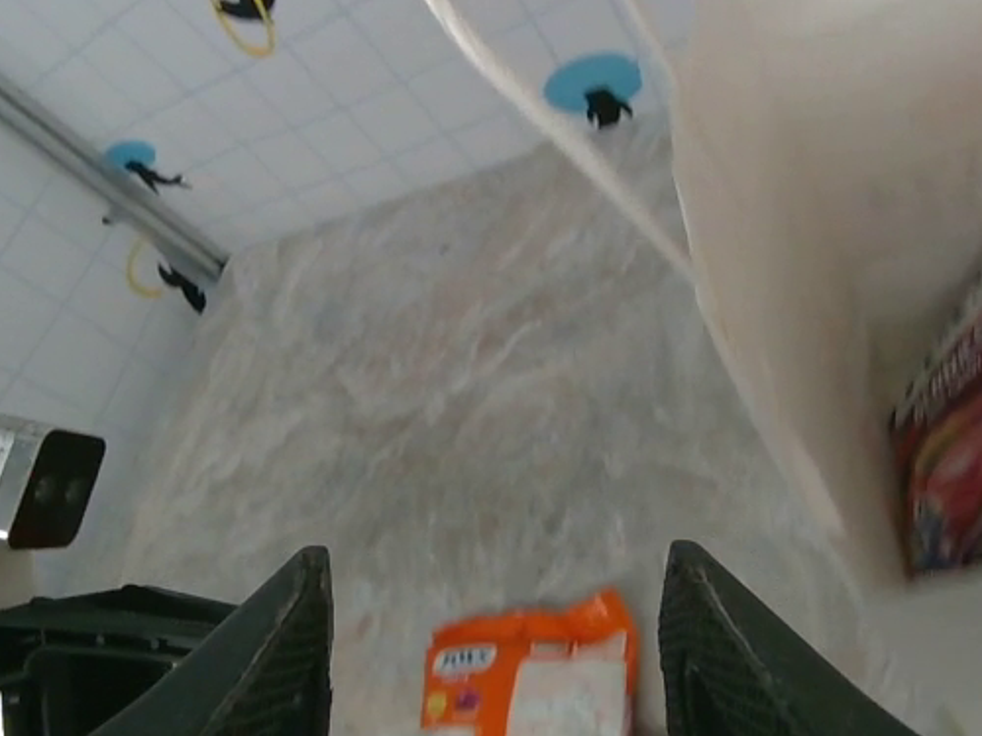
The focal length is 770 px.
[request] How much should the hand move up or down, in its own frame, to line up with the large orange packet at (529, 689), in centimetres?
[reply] It's 26.9 cm down.
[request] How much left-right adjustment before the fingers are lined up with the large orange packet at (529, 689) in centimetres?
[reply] Maybe 1.9 cm to the right.
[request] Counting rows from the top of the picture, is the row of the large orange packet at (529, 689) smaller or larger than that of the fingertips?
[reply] The row number is larger for the large orange packet at (529, 689).
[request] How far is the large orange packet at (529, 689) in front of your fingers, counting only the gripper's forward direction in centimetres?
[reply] 19.0 cm in the pointing direction.
